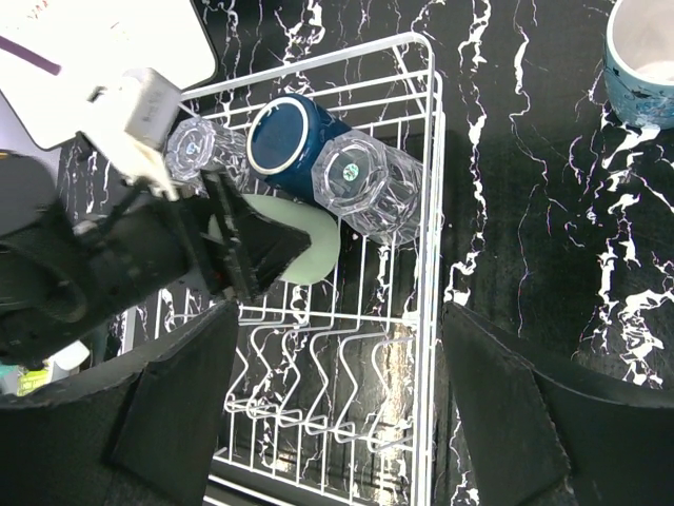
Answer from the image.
Q1. If a plate must go to the left of both the light blue mug at pixel (x=639, y=36) and the dark navy mug at pixel (x=289, y=134) in the image, which one must it go beside, the light blue mug at pixel (x=639, y=36) or the dark navy mug at pixel (x=289, y=134)?
A1. The dark navy mug.

Q2. In a Ken Burns effect going from the dark navy mug at pixel (x=289, y=134) to the light blue mug at pixel (x=639, y=36), does the view drift left or right?
A2. Right.

